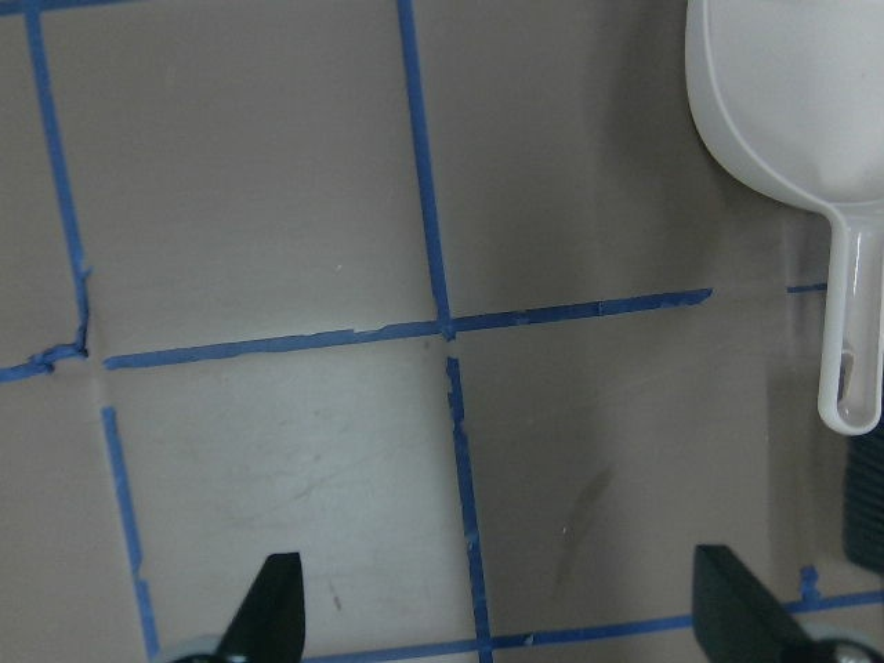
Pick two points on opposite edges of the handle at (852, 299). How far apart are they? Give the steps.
Real size ≈ 12.9 cm
Edge pixels: (848, 434), (855, 215)
Apparent size = √((855 - 848)² + (434 - 215)²) = 219 px
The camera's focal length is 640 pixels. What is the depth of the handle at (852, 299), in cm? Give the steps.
Distance from the camera = focal length × real size / apparent size = 640 × 12.9 / 219 = 37.7 cm
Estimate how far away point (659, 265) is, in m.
0.439
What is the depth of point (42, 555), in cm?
45.5
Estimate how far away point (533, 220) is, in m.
0.434
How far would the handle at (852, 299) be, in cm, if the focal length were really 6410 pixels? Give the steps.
Distance from the camera = focal length × real size / apparent size = 6410 × 12.9 / 219 = 377.6 cm
